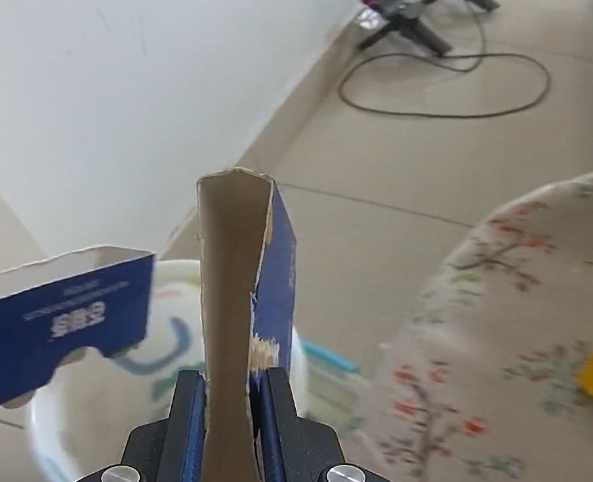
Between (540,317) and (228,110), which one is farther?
(228,110)

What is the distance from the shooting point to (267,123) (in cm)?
82.1

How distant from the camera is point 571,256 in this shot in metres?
0.239

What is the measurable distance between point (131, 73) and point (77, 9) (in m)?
0.122

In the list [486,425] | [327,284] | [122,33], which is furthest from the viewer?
[327,284]

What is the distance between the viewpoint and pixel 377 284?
2.137 ft

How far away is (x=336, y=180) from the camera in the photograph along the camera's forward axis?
0.813 m

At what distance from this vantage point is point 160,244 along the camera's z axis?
2.129 ft

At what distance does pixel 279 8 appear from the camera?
2.526 feet

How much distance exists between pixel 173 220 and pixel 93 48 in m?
0.295

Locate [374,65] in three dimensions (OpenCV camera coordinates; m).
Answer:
(0.212, -0.449, 1.058)

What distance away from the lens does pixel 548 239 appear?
9.72 inches

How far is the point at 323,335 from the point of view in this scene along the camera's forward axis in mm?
614

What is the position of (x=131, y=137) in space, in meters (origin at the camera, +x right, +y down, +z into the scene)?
(-0.221, -0.143, 0.551)

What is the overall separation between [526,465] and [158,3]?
64.4cm

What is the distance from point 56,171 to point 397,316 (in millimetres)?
495

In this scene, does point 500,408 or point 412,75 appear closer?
point 500,408

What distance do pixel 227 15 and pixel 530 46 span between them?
85.9cm

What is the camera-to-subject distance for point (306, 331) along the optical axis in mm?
624

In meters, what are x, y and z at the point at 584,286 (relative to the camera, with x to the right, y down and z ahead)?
(0.179, 0.027, 0.228)

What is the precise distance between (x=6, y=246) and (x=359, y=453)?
0.334 metres

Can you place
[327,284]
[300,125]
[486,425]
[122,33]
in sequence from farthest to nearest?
[300,125] → [327,284] → [122,33] → [486,425]
